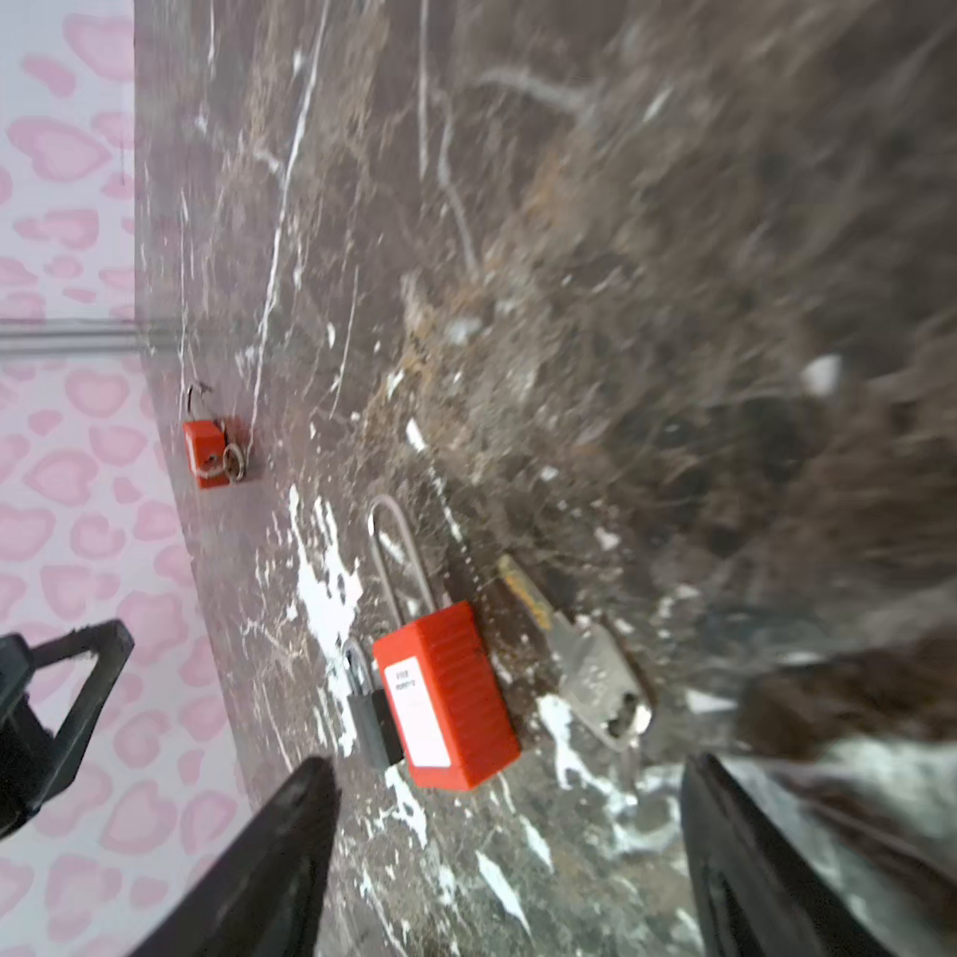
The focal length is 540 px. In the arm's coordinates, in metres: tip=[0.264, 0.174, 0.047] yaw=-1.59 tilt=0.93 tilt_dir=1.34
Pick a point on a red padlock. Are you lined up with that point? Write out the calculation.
Red padlock: at (218, 460)
Spot straight below the gripper: (639, 695)
Gap right in the picture ≈ -0.363 m
Gap up in the picture ≈ -0.024 m (measured parallel to the ground, though from here the point appears above the landing spot)
Picture right, in the arm's axes = (cos(yaw), sin(yaw)) = (cos(-1.59), sin(-1.59)) = (-0.019, -1.000)
Picture up, in the arm's axes = (-sin(yaw), cos(yaw)) = (1.000, -0.019)
Move = gap right * picture right + gap up * picture up = -0.363 * (-0.019, -1.000) + (-0.024) * (1.000, -0.019) = (-0.017, 0.363) m
Goal = tip + move = (0.264, 0.174) + (-0.017, 0.363) = (0.247, 0.537) m
Length of the move = sqrt((-0.017)^2 + 0.363^2) = 0.363 m
Lined up (within 0.02 m)? 0.363 >= 0.02, so no
